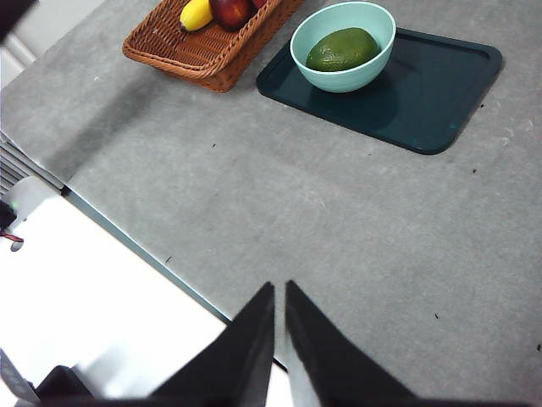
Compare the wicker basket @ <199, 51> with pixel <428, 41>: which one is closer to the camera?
pixel <428, 41>
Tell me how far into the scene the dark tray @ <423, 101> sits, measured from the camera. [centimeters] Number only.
43.0
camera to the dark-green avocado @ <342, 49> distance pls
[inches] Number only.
17.0
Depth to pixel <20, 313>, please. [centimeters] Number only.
43.3
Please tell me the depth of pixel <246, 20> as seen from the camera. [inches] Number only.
22.1
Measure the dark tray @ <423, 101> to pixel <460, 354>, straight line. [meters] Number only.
0.266
